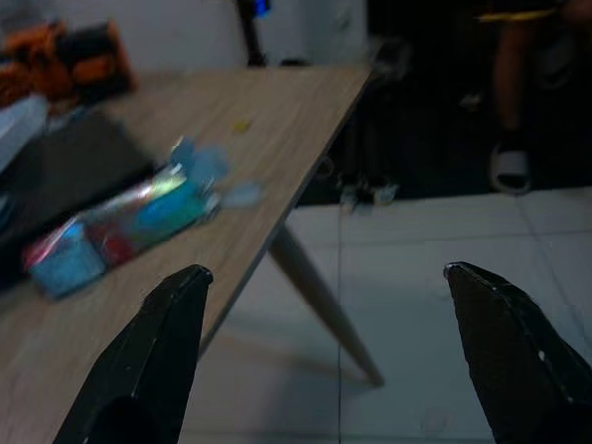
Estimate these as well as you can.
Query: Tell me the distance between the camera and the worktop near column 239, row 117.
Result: Approximately 47.5 centimeters.
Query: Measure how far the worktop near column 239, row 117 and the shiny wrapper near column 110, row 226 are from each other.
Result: Close to 22.2 centimeters.
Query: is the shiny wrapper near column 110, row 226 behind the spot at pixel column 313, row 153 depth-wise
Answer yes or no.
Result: No.
